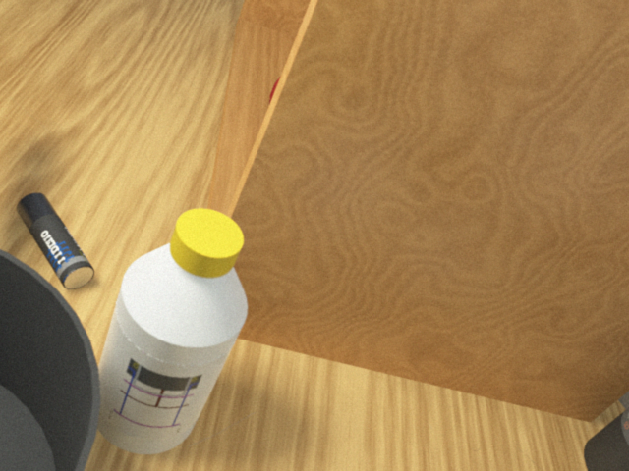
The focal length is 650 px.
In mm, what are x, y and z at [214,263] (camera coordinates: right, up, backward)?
(-42, -12, -273)

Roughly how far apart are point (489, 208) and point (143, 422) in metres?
0.212

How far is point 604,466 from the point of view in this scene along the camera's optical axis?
17.59 inches

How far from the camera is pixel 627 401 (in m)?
0.520

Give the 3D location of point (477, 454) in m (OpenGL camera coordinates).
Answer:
(0.106, -0.143, -0.431)

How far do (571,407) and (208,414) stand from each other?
0.270 m

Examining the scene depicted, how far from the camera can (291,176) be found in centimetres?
33.9

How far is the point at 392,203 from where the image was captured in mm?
353

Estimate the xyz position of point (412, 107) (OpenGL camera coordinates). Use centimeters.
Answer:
(4.7, 6.1, -31.4)

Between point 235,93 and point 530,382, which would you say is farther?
point 235,93

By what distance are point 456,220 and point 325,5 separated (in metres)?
0.142

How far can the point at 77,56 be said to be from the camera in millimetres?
592

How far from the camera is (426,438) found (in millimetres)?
425

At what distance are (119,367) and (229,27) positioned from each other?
21.23 inches

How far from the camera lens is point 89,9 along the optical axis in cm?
66.4

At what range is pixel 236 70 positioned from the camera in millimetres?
648

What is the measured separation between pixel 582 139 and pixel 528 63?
55mm

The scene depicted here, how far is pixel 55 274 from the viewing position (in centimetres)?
40.5

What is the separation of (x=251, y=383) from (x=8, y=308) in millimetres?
157
